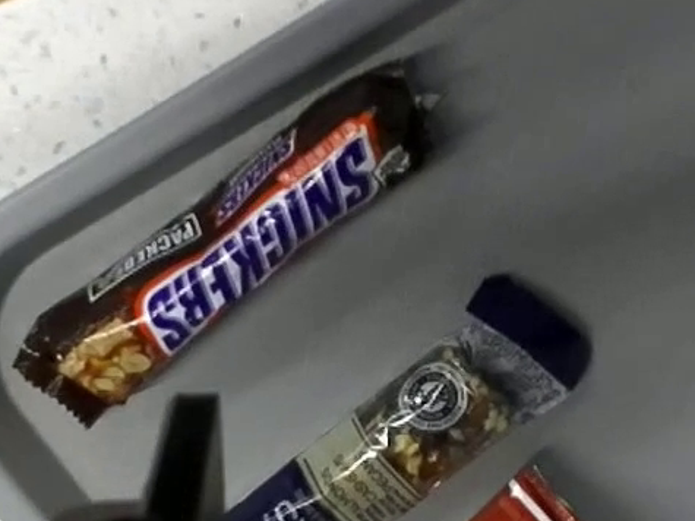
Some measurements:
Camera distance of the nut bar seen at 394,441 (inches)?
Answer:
Maybe 12.5 in.
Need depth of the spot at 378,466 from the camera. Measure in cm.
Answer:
It's about 31.7 cm away.
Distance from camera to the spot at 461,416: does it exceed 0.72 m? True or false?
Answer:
false
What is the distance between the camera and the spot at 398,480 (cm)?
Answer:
31.9 cm from the camera.
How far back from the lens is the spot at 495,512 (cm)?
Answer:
Close to 33.9 cm.
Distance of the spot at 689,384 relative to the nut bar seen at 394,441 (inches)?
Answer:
Somewhere around 3.8 in.
